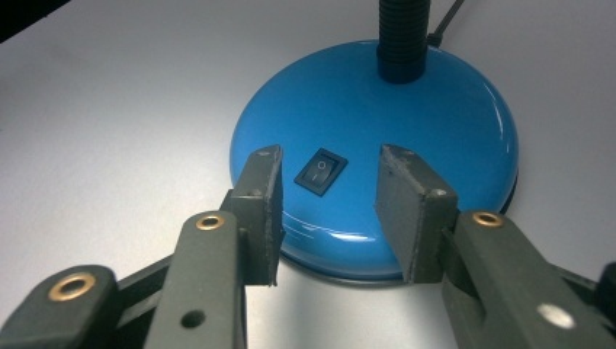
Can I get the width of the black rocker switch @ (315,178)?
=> Just about 1.9 centimetres.
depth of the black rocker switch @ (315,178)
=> 13.7 centimetres, roughly.
